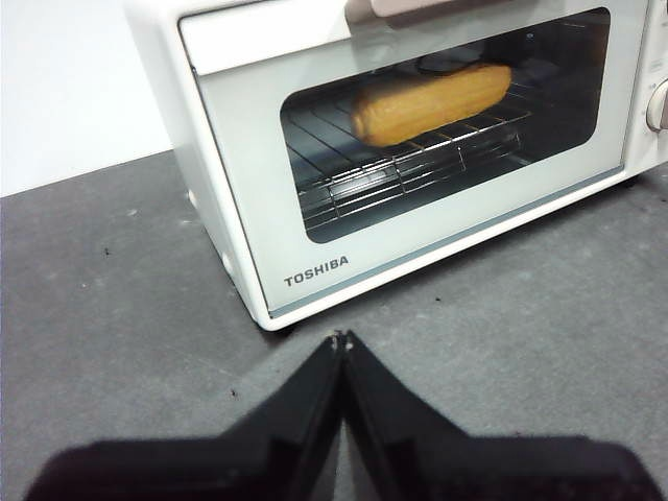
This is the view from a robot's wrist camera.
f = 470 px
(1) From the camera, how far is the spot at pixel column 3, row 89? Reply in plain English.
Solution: Somewhere near 591 millimeters.
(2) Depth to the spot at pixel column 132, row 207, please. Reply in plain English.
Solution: It's about 545 millimeters away.
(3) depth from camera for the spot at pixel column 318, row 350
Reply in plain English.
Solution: About 117 millimeters from the camera.
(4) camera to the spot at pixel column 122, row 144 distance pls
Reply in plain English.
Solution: I'd estimate 681 millimeters.
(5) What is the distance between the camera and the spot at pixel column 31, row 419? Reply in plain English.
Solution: The camera is 291 millimeters from the spot at pixel column 31, row 419.
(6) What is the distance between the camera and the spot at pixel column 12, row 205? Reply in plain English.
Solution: Close to 609 millimeters.
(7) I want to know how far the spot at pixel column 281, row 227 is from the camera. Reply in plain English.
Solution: Roughly 256 millimeters from the viewpoint.
